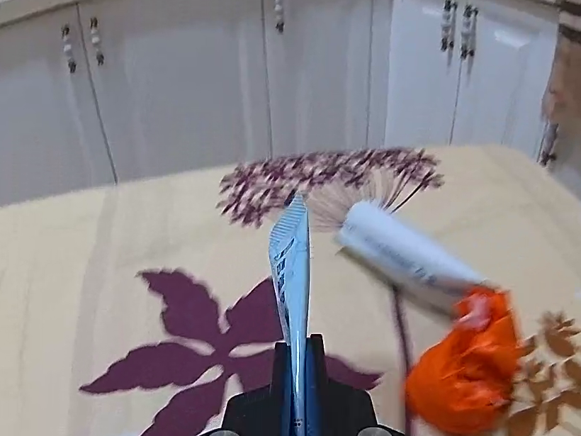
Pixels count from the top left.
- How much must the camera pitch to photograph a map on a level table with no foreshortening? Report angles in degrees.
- 54°
